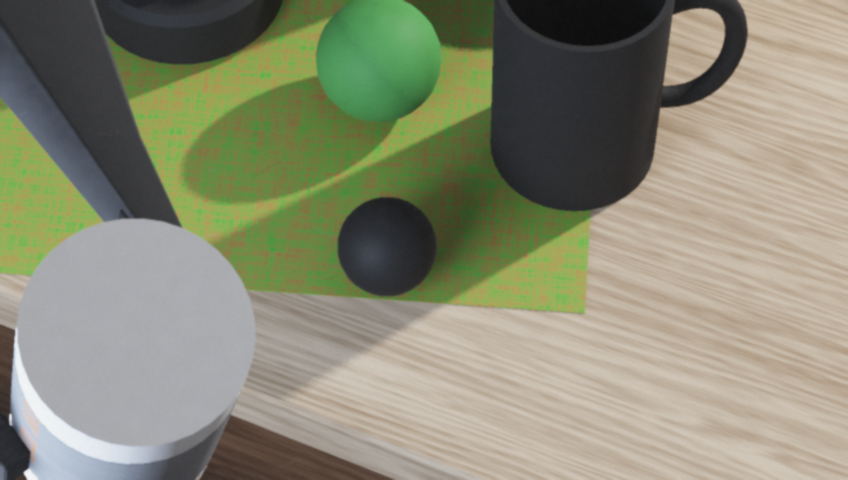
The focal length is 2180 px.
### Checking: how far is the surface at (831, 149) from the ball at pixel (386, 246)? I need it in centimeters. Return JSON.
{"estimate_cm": 21.9}

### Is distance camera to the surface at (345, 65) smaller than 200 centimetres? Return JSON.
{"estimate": true}

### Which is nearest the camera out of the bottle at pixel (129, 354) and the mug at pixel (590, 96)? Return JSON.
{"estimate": "bottle"}

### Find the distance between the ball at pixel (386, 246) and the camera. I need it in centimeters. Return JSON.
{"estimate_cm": 91.5}

